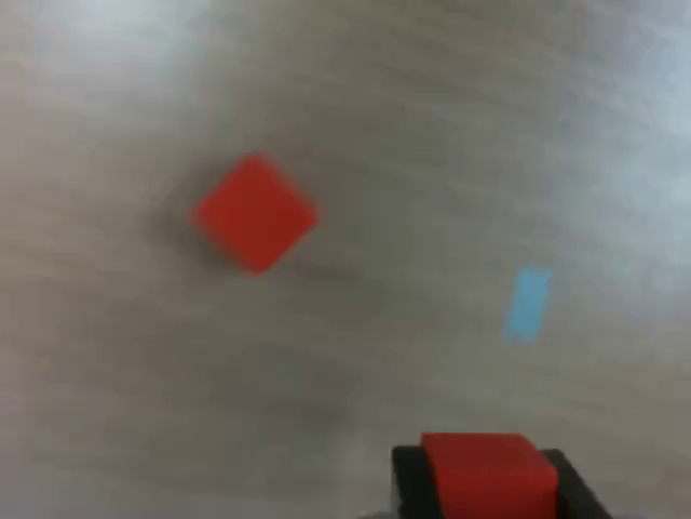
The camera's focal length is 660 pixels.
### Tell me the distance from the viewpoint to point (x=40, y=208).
The camera sees point (x=40, y=208) at a depth of 19.6 centimeters.

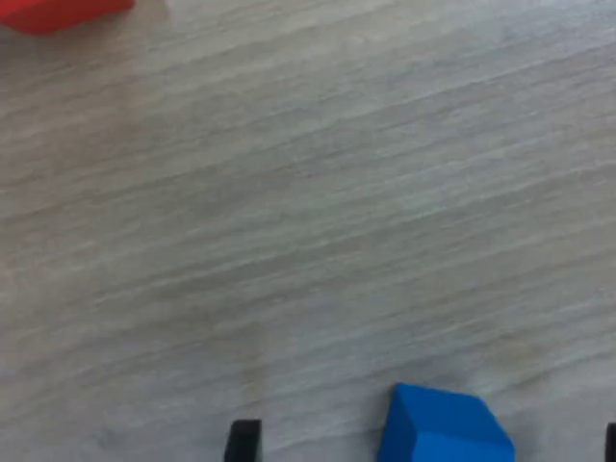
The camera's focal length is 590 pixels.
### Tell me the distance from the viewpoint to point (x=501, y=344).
The camera sees point (x=501, y=344) at a depth of 16.6 centimeters.

